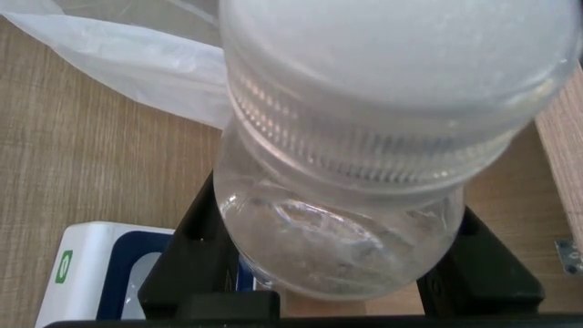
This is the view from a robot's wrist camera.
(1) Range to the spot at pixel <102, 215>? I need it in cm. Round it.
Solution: Around 20 cm.
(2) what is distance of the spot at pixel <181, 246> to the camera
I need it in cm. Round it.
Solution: Roughly 8 cm from the viewpoint.
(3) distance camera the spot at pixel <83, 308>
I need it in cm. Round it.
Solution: Depth: 14 cm.
